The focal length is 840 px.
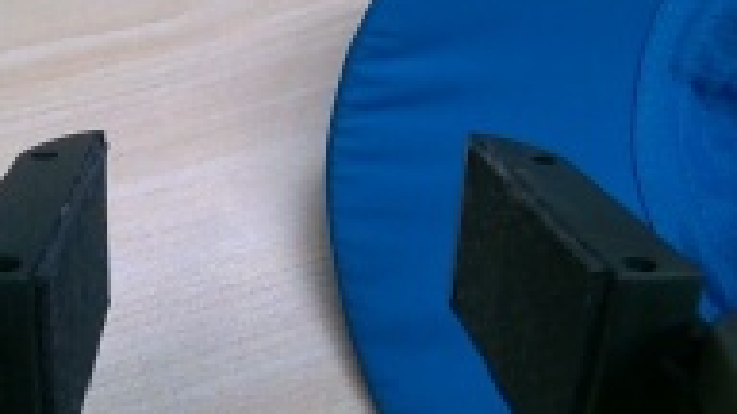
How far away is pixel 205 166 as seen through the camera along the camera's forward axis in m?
0.176

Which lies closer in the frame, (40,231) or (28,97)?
(40,231)

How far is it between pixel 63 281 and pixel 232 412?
0.077 meters

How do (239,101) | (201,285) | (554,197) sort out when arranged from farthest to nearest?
(239,101) → (201,285) → (554,197)

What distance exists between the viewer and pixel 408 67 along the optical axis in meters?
0.167

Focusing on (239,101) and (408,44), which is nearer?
(408,44)

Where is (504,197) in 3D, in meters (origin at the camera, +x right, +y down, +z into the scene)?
(0.015, -0.001, 0.099)

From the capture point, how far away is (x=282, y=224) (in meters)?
0.173

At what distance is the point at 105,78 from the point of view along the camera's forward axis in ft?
0.602

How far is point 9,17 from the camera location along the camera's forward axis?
0.187 meters

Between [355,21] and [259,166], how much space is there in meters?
0.052

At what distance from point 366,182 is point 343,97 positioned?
0.017m

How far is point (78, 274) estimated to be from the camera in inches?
3.36

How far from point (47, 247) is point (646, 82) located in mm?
147

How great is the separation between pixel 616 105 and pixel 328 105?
0.061 meters

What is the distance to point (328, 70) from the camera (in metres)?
0.198

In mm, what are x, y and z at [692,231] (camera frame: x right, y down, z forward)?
(65, 5, 184)

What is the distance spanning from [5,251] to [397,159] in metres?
0.101

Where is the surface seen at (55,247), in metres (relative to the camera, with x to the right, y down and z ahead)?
(-0.031, 0.004, 0.078)

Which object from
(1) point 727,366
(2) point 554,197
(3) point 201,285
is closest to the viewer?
(1) point 727,366

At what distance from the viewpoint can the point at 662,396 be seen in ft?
0.274

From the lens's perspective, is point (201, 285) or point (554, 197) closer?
point (554, 197)

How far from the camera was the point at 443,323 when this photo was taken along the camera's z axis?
16.3 centimetres
